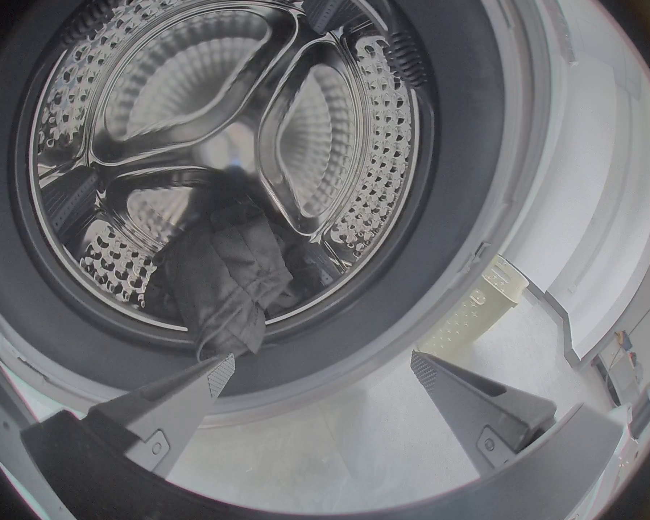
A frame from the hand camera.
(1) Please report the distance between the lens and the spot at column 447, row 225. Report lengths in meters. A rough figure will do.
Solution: Estimated at 0.12 meters.
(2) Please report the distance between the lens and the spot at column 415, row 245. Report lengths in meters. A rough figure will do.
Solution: Estimated at 0.15 meters.
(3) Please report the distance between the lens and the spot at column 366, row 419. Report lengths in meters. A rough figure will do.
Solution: Estimated at 0.38 meters.
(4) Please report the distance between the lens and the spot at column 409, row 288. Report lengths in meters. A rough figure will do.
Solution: Estimated at 0.16 meters.
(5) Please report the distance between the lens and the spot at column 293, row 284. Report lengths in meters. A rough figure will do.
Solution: Estimated at 0.22 meters.
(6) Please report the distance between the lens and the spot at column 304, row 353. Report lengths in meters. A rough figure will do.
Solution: Estimated at 0.17 meters.
